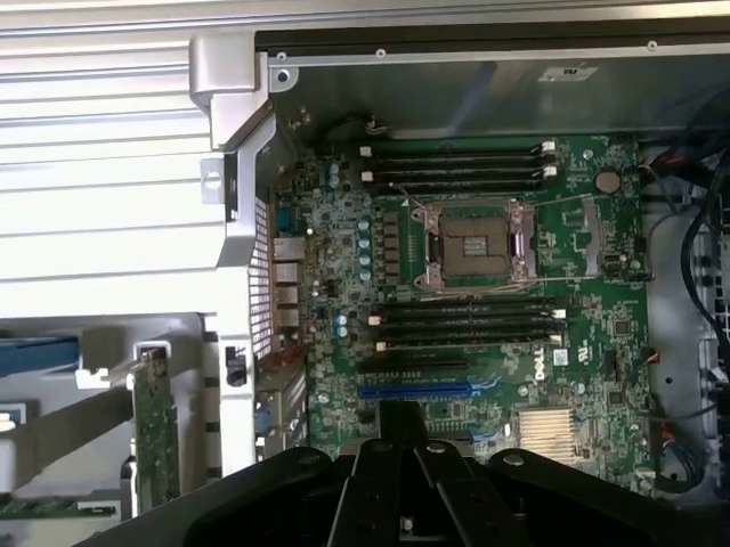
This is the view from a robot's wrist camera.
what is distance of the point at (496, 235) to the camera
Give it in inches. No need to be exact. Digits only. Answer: 14
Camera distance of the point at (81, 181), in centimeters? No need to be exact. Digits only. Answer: 39
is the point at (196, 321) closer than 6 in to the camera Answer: No
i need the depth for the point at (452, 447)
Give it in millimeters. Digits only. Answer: 109
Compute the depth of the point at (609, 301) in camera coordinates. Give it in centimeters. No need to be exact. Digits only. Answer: 37
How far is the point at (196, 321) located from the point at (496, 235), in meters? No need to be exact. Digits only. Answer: 0.27
